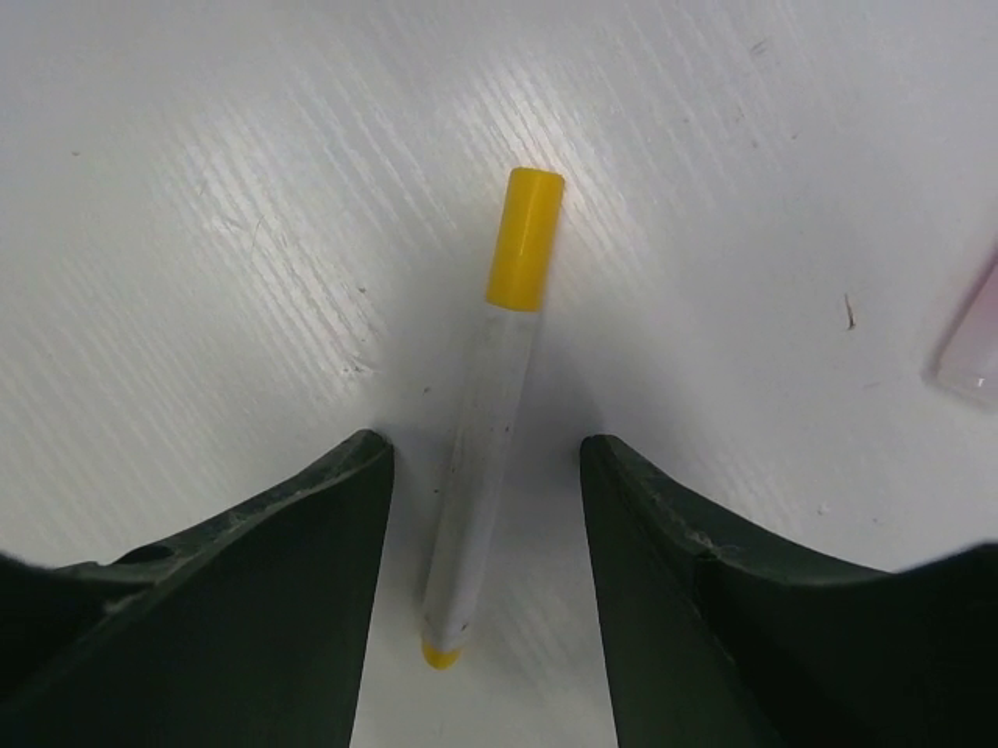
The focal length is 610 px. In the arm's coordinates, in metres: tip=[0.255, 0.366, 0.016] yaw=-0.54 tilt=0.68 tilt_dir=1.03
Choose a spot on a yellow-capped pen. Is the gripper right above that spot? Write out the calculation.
Yellow-capped pen: pixel (515, 295)
Where the gripper would land: (484, 445)
Offset right in the image: about 0.006 m
Offset up in the image: about 0.036 m
Image right, in the arm's axes = (cos(yaw), sin(yaw)) = (cos(-0.54), sin(-0.54)) = (0.858, -0.514)
Image up, in the arm's axes = (-sin(yaw), cos(yaw)) = (0.514, 0.858)
Move = offset right * image right + offset up * image up = 0.006 * (0.858, -0.514) + 0.036 * (0.514, 0.858) = (0.024, 0.028) m
Target = tip + move = (0.255, 0.366) + (0.024, 0.028) = (0.279, 0.394) m
Distance to move = sqrt(0.024^2 + 0.028^2) = 0.037 m
Lined up (within 0.02 m)? 0.037 >= 0.02, so no
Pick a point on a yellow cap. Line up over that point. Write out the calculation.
Yellow cap: pixel (535, 190)
Where the gripper would land: (484, 445)
Offset right in the image: about 0.011 m
Offset up in the image: about 0.059 m
Image right, in the arm's axes = (cos(yaw), sin(yaw)) = (cos(-0.54), sin(-0.54)) = (0.858, -0.514)
Image up, in the arm's axes = (-sin(yaw), cos(yaw)) = (0.514, 0.858)
Move = offset right * image right + offset up * image up = 0.011 * (0.858, -0.514) + 0.059 * (0.514, 0.858) = (0.040, 0.045) m
Target = tip + move = (0.255, 0.366) + (0.040, 0.045) = (0.295, 0.411) m
Distance to move = sqrt(0.040^2 + 0.045^2) = 0.060 m
Lined up already (within 0.02 m)? 0.060 >= 0.02, so no
